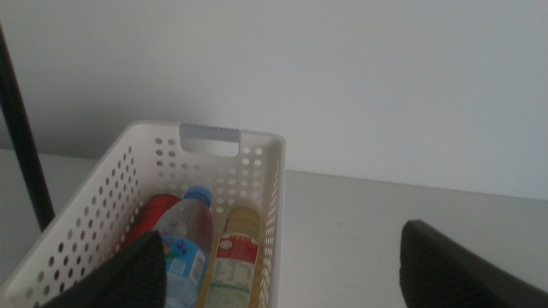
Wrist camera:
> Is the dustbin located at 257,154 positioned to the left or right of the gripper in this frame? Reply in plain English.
Left for the dustbin located at 257,154.
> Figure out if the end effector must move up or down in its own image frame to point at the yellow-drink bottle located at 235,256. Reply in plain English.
Nudge it down.
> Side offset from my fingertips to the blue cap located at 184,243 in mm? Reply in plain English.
From here, 86 millimeters to the left.
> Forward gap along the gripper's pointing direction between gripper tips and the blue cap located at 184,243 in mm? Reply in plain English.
Still 204 millimeters.
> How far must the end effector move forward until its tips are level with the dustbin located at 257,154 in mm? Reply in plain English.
Roughly 342 millimeters ahead of the tips.
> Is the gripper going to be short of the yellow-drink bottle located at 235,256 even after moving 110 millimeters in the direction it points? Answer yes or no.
yes
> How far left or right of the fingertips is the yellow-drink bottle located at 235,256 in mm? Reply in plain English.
From here, 43 millimeters to the left.
